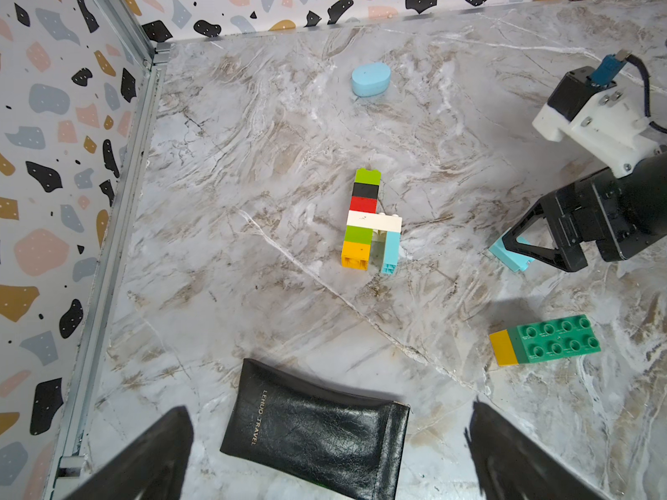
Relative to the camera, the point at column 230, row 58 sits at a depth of 0.50 m.
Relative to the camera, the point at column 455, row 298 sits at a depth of 0.33 m.
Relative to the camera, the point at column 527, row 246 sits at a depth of 0.28 m.
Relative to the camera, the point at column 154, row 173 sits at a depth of 0.42 m.
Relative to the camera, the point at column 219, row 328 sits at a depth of 0.33 m.
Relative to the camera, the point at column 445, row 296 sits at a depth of 0.33 m.
